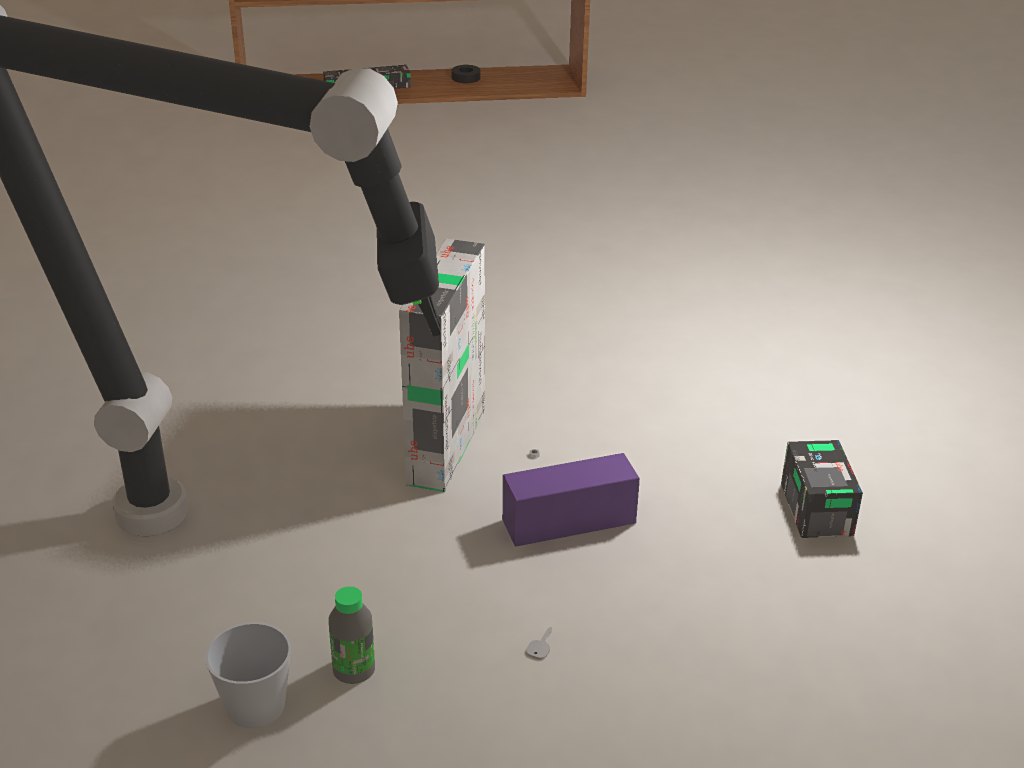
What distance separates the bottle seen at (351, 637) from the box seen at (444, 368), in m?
Around 0.39 m
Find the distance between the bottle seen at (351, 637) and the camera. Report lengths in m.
Around 1.49 m
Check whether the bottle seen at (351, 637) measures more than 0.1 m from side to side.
No
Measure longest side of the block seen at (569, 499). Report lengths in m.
Around 0.18 m
